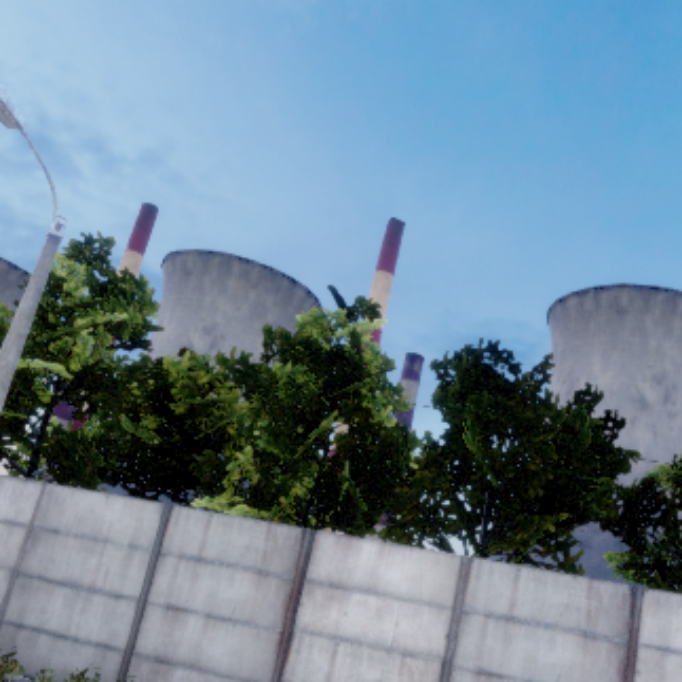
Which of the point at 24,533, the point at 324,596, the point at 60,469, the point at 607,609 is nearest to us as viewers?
the point at 607,609

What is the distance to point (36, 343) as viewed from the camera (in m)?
19.7

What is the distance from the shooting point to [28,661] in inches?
540

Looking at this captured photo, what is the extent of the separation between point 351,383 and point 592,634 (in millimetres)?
9051

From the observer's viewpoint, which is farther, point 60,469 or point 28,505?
point 60,469

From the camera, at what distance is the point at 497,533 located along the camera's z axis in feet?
54.6

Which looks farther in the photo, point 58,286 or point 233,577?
point 58,286

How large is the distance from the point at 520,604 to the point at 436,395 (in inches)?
274

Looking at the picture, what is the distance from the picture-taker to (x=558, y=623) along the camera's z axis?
10.7 metres

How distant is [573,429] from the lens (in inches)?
622

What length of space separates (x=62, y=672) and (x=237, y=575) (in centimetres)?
391

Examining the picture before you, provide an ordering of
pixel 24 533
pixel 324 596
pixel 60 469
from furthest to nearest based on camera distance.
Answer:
1. pixel 60 469
2. pixel 24 533
3. pixel 324 596

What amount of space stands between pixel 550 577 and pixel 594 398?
6531 millimetres

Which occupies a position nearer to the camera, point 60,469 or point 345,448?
point 345,448

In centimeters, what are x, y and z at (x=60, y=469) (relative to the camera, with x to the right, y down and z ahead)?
(-785, 389, 2080)

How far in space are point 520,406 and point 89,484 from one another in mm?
12297

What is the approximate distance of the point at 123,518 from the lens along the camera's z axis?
14.1m

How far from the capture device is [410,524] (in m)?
16.1

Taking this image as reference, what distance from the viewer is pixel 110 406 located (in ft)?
67.0

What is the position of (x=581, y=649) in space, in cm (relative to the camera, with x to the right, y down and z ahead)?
(406, 523, 1039)

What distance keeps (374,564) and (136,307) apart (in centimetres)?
1328

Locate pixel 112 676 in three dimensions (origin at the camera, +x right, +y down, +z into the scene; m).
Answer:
(-4.20, 6.42, 13.01)

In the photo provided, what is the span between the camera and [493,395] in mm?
16220
